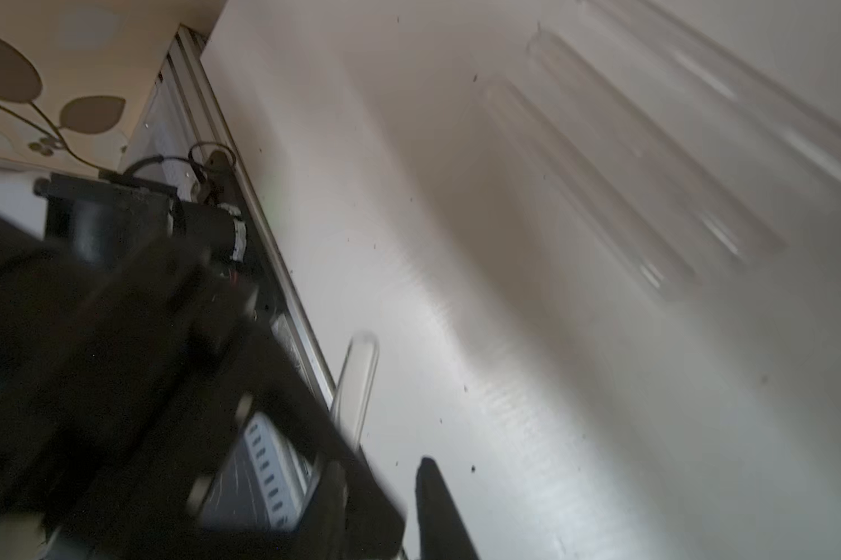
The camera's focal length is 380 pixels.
Q: How far are you from the test tube near (725, 230)? Measure from the fingertips. I need it in inches. No need to be exact. Don't use digits.
A: Seven inches.
